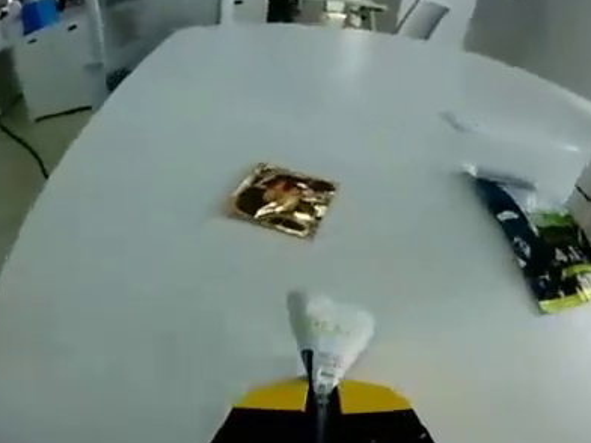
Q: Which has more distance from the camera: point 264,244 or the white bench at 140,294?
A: Point 264,244.
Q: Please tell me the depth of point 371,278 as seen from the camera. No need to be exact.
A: Roughly 18cm.
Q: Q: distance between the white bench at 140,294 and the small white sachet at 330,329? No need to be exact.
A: Roughly 11cm.
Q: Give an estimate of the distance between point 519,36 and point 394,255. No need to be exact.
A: Roughly 326cm.
